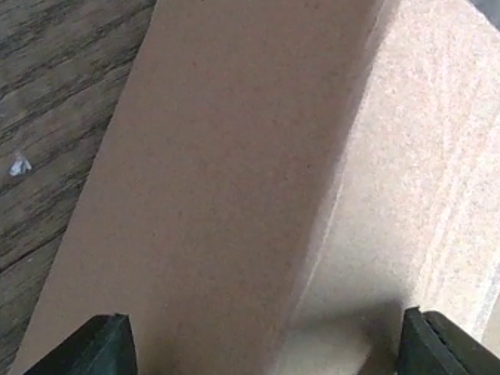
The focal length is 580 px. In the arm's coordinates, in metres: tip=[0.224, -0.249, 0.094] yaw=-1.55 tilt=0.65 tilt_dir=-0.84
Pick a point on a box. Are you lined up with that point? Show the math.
Box: at (333, 153)
Spot straight below the gripper: (267, 347)
Offset right in the picture ≈ 0.003 m
Offset up in the picture ≈ 0.032 m
Picture right, in the arm's axes = (cos(yaw), sin(yaw)) = (cos(-1.55), sin(-1.55)) = (0.021, -1.000)
Picture up, in the arm's axes = (-sin(yaw), cos(yaw)) = (1.000, 0.021)
Move = offset right · picture right + offset up · picture up = 0.003 · (0.021, -1.000) + 0.032 · (1.000, 0.021) = (0.032, -0.002) m
Goal = tip + move = (0.224, -0.249) + (0.032, -0.002) = (0.256, -0.251) m
Distance to move = √(0.032² + (-0.002)²) = 0.032 m
Lined up (within 0.02 m)? 0.032 ≥ 0.02, so no
